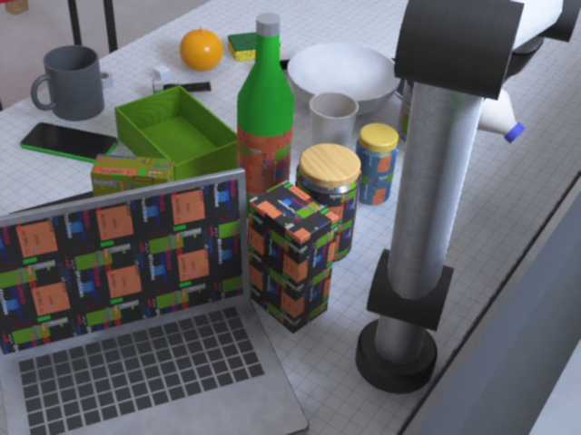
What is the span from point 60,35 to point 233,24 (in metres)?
1.526

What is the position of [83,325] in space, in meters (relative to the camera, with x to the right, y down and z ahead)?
(-0.245, 0.128, 0.901)

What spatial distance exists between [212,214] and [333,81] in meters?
0.590

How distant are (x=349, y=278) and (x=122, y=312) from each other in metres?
0.306

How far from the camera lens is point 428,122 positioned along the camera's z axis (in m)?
0.606

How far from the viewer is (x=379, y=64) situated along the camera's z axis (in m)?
1.379

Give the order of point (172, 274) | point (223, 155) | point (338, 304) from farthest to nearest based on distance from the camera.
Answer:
point (223, 155) → point (338, 304) → point (172, 274)

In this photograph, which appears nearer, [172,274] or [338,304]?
[172,274]

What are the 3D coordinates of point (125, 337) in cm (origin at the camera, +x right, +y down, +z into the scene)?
(-19.8, 14.5, 91.8)

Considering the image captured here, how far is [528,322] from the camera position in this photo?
571 mm

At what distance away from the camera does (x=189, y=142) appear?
4.063ft

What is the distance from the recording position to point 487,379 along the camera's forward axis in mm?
514

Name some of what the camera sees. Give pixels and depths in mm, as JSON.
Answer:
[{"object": "laptop", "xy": [138, 318], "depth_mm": 927}, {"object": "phone", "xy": [68, 142], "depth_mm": 1214}]

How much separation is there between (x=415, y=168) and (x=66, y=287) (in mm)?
435

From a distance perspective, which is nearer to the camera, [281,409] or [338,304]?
[281,409]

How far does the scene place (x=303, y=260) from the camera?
87.3cm

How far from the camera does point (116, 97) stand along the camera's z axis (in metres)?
1.333

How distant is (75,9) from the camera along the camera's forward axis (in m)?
2.645
